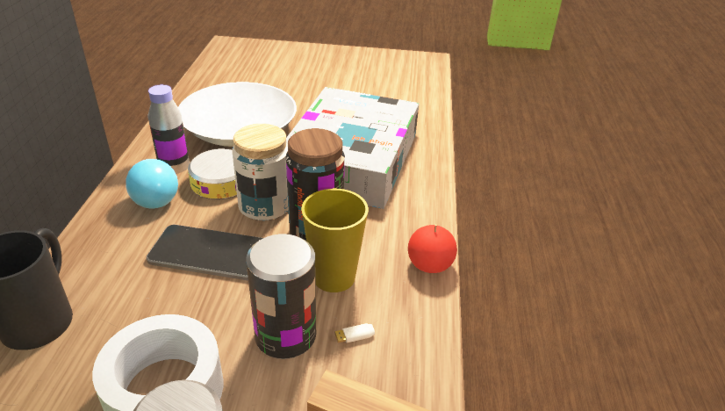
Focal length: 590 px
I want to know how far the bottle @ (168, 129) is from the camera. 82.5 cm
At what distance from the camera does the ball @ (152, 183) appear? 76.3 cm
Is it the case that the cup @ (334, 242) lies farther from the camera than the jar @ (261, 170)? No
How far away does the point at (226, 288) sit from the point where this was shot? 69.4 cm
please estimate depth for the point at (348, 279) 68.8 cm
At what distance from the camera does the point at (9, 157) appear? 112.7 cm
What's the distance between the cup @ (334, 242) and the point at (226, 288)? 15.4 cm
